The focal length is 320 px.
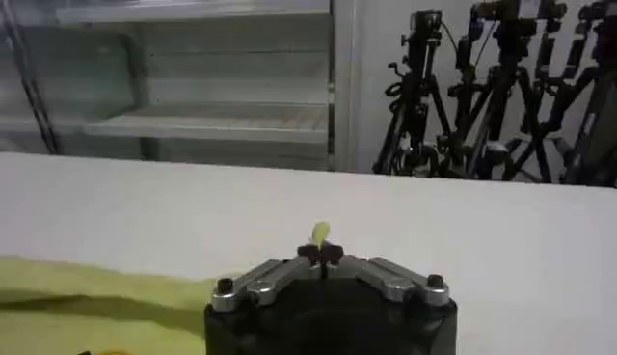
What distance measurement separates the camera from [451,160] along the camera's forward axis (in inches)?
43.16

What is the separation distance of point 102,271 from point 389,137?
1.08 meters

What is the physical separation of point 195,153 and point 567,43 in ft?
5.08

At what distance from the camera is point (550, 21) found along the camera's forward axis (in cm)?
94.6

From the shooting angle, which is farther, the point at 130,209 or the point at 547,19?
the point at 547,19

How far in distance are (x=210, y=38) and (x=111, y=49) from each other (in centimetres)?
39.3

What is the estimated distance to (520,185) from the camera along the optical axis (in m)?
0.47

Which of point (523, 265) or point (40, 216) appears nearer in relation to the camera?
point (523, 265)

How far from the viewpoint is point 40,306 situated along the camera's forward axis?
277 millimetres

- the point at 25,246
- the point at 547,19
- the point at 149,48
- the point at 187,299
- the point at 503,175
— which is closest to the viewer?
the point at 187,299

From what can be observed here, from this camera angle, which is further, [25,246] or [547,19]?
[547,19]

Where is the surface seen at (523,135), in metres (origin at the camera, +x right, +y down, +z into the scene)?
(0.771, -0.176, 1.158)

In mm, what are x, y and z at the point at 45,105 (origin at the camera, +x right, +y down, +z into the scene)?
(-865, -253, 1025)

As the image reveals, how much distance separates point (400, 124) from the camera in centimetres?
100.1

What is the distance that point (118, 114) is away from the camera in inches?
51.30

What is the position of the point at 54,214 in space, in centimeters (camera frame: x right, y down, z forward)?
(-34.8, 4.2, 42.6)

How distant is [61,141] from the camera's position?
3.545ft

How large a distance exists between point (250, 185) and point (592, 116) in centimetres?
100.6

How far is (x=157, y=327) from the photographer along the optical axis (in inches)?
9.98

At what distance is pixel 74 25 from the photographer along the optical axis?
1098mm

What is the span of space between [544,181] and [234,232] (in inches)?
44.43

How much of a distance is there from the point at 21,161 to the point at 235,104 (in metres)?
0.82

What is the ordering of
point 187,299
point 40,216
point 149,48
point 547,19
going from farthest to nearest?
point 149,48, point 547,19, point 40,216, point 187,299
